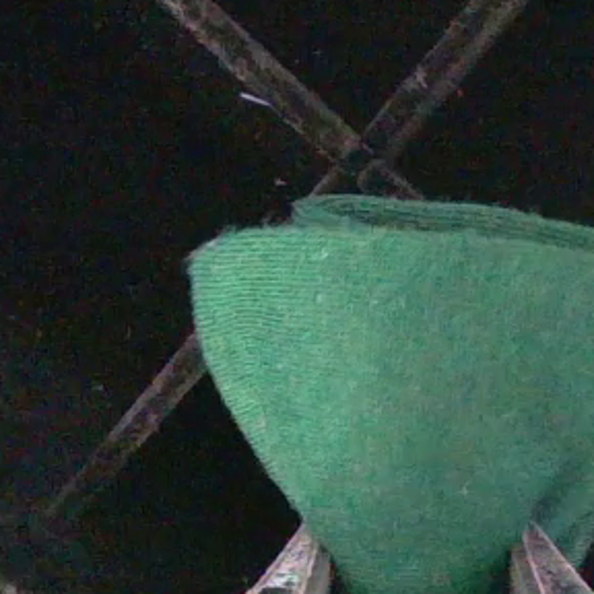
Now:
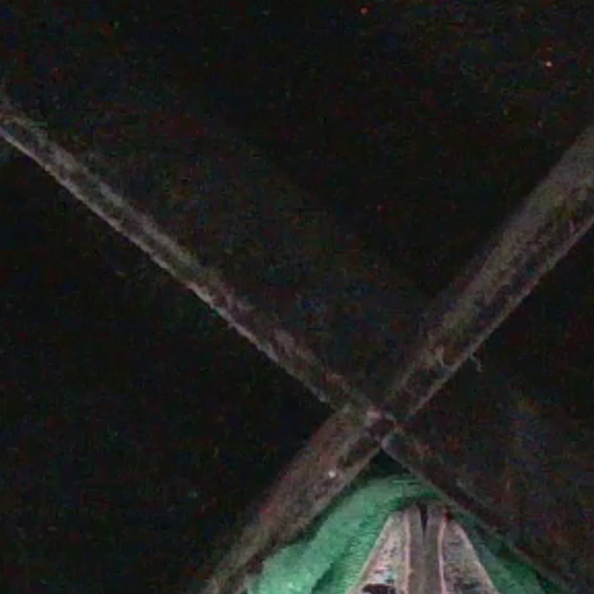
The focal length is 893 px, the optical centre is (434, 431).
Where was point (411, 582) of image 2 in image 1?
on the gripper
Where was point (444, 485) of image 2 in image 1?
moved
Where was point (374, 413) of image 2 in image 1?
moved
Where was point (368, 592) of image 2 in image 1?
on the gripper
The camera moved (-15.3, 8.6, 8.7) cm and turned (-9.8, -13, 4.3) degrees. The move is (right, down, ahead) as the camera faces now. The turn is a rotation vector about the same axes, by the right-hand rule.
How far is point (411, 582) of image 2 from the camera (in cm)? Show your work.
In image 1: it moves with the camera, so can't triangulate
Depth by eye ≈ 11.0 cm
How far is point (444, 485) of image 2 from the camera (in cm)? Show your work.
In image 1: it moved, so can't triangulate
Depth by eye ≈ 13.3 cm
